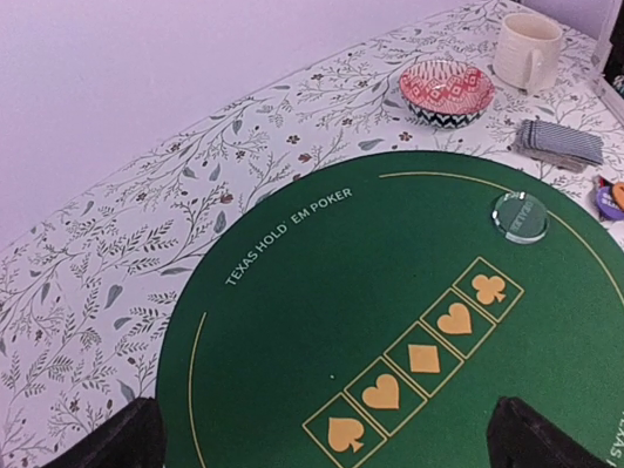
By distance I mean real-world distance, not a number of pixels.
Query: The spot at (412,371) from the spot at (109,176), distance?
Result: approximately 480 mm
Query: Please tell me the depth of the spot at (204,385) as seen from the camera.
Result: approximately 333 mm
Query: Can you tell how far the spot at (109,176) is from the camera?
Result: approximately 531 mm
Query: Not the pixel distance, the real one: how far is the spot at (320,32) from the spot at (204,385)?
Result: approximately 521 mm
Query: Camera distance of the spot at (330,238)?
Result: approximately 402 mm
